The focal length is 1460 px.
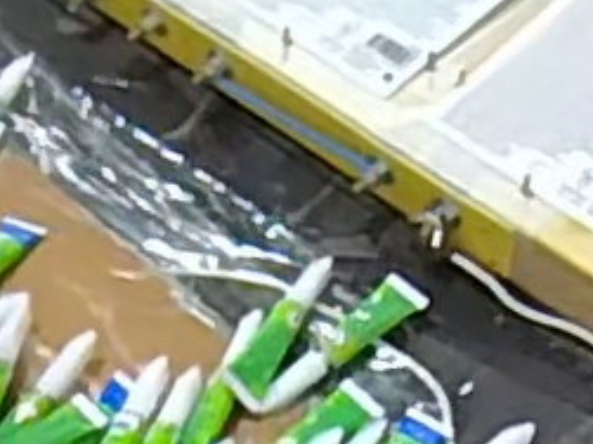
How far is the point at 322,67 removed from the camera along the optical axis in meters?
0.652

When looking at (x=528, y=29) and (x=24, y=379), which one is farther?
(x=528, y=29)

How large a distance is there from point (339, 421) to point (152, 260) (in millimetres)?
118

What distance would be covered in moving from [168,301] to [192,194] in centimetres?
6.3

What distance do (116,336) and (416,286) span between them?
123 millimetres

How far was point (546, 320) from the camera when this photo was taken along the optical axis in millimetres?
605

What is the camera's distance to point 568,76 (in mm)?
639

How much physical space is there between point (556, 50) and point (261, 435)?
0.220 metres

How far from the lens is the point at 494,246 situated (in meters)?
0.609

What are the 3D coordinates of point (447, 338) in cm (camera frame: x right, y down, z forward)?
(6.3, 4.8, 60.4)

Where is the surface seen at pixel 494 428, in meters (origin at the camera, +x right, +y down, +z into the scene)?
(0.077, 0.080, 0.564)

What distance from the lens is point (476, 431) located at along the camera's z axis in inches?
22.26

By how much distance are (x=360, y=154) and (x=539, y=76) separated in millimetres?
87

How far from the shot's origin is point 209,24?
676 millimetres

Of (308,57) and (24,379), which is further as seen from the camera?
(308,57)

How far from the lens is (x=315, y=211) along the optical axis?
2.131ft

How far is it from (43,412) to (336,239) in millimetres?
151

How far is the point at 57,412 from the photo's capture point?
56.1 centimetres

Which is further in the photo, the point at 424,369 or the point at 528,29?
the point at 528,29

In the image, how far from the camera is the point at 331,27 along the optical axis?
2.178 feet

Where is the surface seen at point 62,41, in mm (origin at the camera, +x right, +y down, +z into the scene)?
(-113, -88, 718)
